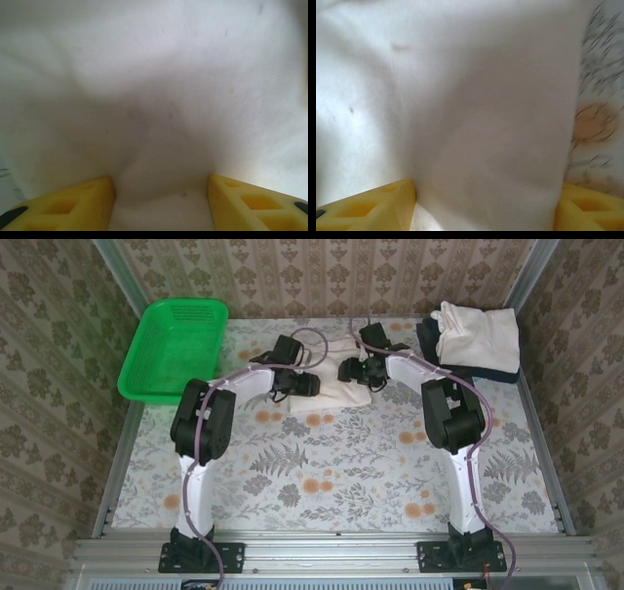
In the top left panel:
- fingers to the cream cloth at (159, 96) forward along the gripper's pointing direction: 0.015m.
